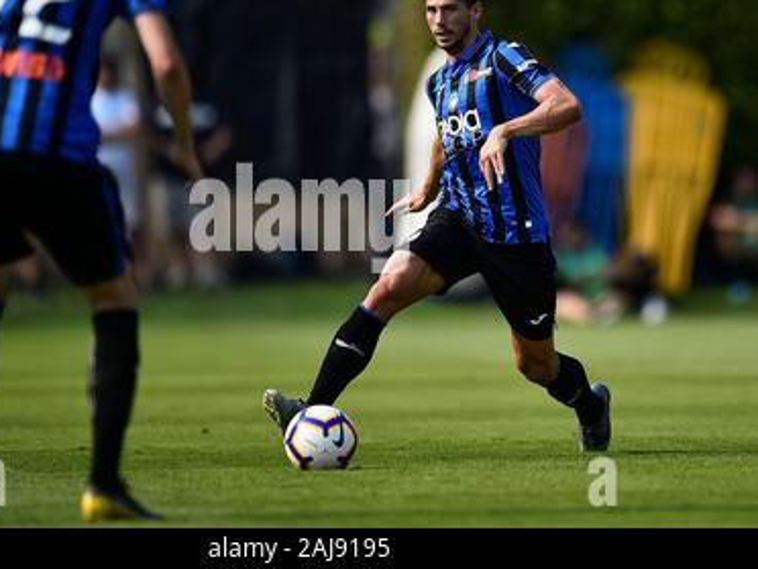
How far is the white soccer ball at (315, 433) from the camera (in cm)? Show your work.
Edge pixels: (283, 437), (357, 437)
True size ≈ 29.8 cm
Apparent size = 357 − 283 = 74 px
Focal length ≈ 2220 px
Distance = focal length × true size / apparent size = 2220 × 29.8 / 74 = 894.0 cm
